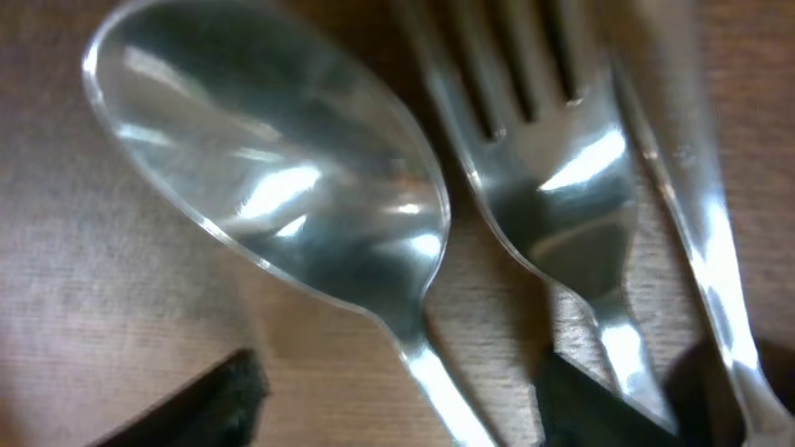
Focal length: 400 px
Using pixel coordinates with the origin at the top-left corner, does the metal spoon at 250,118 have a larger x value than the fork at 544,160? No
Would the metal spoon at 250,118 have to shift left in the image to move horizontally toward the fork at 544,160? No
